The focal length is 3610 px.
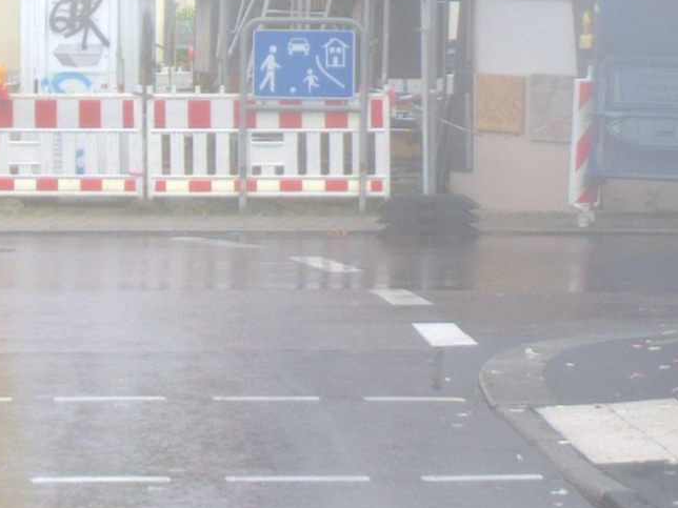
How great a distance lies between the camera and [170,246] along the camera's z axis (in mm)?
31650

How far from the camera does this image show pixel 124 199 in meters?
31.7

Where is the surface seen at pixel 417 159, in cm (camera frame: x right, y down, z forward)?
(76, -91, 3499)

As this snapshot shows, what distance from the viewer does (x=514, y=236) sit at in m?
29.5

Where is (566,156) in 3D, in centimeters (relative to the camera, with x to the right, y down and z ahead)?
(200, -85, 3170)

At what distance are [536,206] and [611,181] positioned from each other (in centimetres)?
270

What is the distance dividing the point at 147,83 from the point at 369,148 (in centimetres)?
461

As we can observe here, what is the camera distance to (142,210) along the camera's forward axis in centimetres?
3192

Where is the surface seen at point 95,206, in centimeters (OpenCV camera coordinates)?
(-221, -42, 3260)

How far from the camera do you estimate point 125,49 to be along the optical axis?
32700 millimetres

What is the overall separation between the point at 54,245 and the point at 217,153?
1682mm

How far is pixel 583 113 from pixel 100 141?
14.0 feet

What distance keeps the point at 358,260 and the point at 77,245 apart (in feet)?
20.7

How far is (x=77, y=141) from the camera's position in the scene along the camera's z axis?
31.9 metres

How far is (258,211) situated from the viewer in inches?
1248

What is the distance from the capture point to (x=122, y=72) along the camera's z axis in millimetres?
32748

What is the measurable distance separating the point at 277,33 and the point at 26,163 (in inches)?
191

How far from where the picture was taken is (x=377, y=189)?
3156 cm
